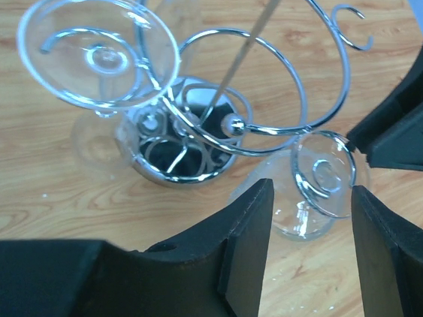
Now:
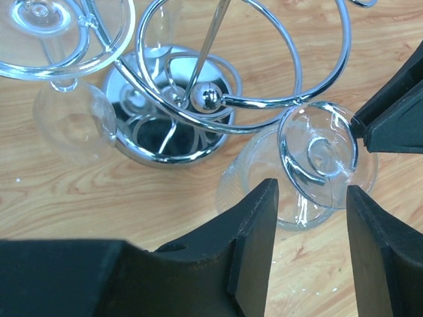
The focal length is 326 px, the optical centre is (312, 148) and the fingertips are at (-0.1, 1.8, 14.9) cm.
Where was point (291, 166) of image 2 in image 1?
[301, 182]
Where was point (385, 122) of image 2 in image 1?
[384, 142]
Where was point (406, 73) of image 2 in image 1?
[393, 100]
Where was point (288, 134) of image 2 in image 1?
[298, 156]
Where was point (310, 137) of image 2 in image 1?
[315, 159]
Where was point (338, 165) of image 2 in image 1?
[338, 183]
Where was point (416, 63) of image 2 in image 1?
[401, 92]
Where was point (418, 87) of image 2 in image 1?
[413, 113]
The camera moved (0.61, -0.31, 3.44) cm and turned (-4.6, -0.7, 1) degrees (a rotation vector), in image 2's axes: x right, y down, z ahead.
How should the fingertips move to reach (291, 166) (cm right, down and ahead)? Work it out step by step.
Match in image 1: (301, 182)
Lens distortion: small
Corrected for the turn = (301, 182) rotated by (4.6, 0.7, -1) degrees = (305, 156)
Disparity in x = 305 − 291 = 14 px
Pixels from centre = 305 − 312 = -7 px
Depth = (focal length × move right − pixels from centre × move ahead) ÷ disparity = (326 × 0.61 − (-7) × 3.44) ÷ 14 = (198.86 − (-24.08)) ÷ 14 = 222.94 ÷ 14 = 15.9 cm
Right of the camera = (x − centre x) × depth ÷ focal length = (291 − 312) × 15.9 ÷ 326 = -1.0 cm
Down from the camera = (y − centre y) × depth ÷ focal length = (166 − 148) × 15.9 ÷ 326 = 0.9 cm
From the fingertips = (right, down, depth) − fingertips = (-1.0, 0.9, 15.9) − (-0.1, 1.8, 14.9) = (-0.9, -0.9, 1.0) cm
Would closing now pinch that exact spot? maybe
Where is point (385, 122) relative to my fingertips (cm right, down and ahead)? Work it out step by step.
Match in image 1: (384, 142)
Lens distortion: small
Corrected for the turn = (384, 142) rotated by (4.6, 0.7, -1) degrees = (388, 114)
Disparity in y = 114 − 122 = -8 px, too small to triangulate
Estimated depth ≈ 15.7 cm
Right of the camera = (x − centre x) × depth ÷ focal length = (385 − 312) × 15.7 ÷ 326 = 3.5 cm
Down from the camera = (y − centre y) × depth ÷ focal length = (122 − 148) × 15.7 ÷ 326 = -1.3 cm
From the fingertips = (right, down, depth) − fingertips = (3.5, -1.3, 15.7) − (-0.1, 1.8, 14.9) = (3.6, -3.1, 0.8) cm
Would closing now pinch that exact spot? no
